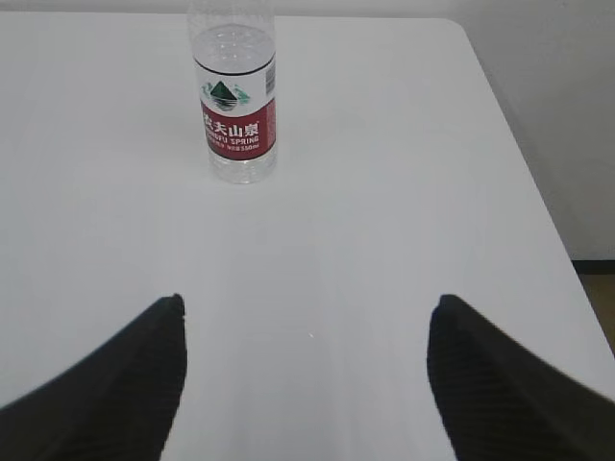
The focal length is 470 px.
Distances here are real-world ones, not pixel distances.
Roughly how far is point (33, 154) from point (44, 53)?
15.7 centimetres

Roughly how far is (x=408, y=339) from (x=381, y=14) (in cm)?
45.0

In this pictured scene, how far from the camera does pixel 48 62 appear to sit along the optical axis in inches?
20.36

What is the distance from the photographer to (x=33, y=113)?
0.468 metres

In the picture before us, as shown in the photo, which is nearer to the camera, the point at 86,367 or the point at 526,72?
the point at 86,367

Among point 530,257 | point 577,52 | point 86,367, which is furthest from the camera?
point 577,52

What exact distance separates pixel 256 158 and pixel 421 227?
0.156 m

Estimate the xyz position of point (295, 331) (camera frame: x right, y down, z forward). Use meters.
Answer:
(-0.010, 0.087, 0.345)

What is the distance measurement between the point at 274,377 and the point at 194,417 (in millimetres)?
56

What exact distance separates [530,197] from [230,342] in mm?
300

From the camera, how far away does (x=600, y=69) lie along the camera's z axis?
2.287 feet

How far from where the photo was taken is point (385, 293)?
1.208ft

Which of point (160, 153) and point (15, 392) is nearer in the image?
point (15, 392)

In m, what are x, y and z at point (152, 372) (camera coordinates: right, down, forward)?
(-0.031, 0.032, 0.095)

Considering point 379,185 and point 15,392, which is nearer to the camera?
point 15,392

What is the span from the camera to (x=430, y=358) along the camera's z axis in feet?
0.379

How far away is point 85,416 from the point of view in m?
0.070

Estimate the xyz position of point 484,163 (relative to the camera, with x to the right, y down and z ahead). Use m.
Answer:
(0.171, -0.048, 0.463)

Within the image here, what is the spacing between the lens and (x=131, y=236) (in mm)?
387

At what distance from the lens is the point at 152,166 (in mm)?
436

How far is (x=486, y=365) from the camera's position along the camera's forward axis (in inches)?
3.43

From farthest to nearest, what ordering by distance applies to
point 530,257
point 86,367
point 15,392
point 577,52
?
point 577,52 → point 530,257 → point 15,392 → point 86,367

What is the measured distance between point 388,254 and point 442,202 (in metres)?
0.081
